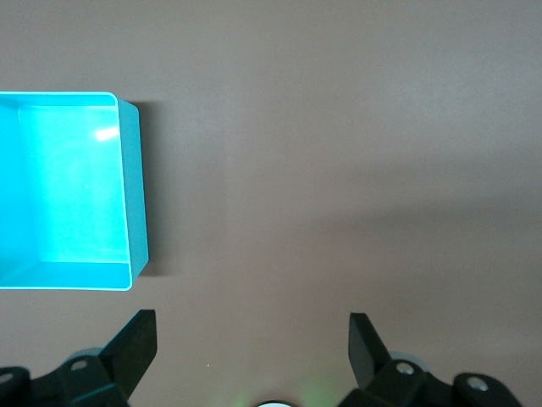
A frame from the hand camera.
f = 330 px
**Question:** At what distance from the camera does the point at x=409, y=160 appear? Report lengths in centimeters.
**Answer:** 60.3 centimeters.

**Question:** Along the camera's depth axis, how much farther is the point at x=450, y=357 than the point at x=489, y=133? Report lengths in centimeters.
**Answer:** 8.9 centimeters.

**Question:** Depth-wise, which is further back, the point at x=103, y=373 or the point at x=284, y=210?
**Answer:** The point at x=284, y=210.

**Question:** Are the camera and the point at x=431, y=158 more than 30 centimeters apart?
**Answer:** Yes.

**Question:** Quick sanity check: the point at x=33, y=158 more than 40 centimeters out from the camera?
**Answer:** Yes.

